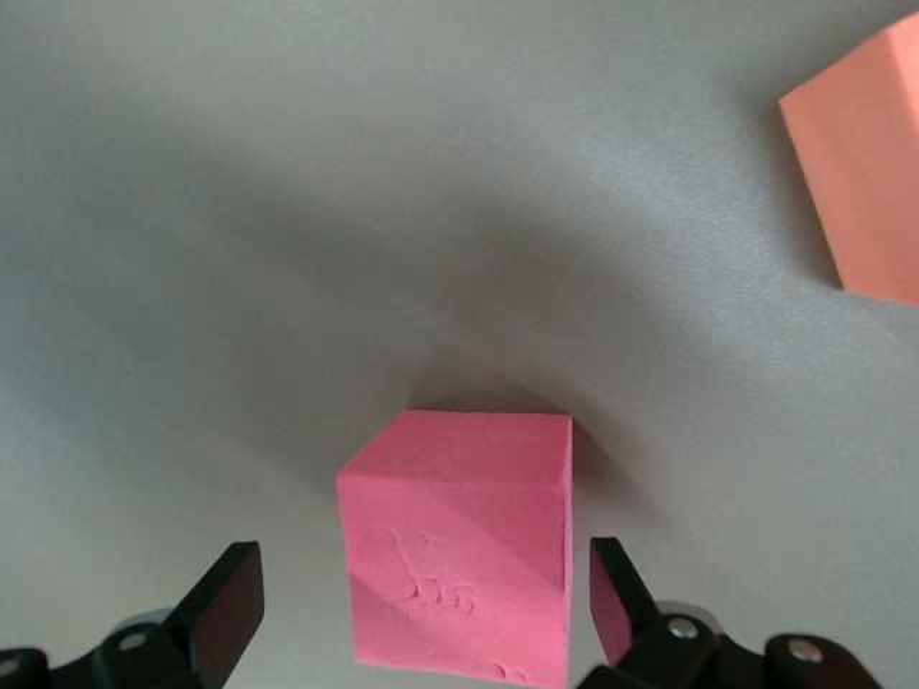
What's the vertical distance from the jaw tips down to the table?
about 4.5 cm
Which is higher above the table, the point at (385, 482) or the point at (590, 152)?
the point at (385, 482)
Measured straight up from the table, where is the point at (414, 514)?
about 5.7 cm
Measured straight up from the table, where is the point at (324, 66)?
about 0.0 cm
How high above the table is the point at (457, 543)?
about 5.7 cm
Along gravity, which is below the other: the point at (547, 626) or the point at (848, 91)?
the point at (848, 91)
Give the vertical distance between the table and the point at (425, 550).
about 5.7 cm
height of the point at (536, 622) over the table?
about 5.9 cm
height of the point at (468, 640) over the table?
about 5.9 cm
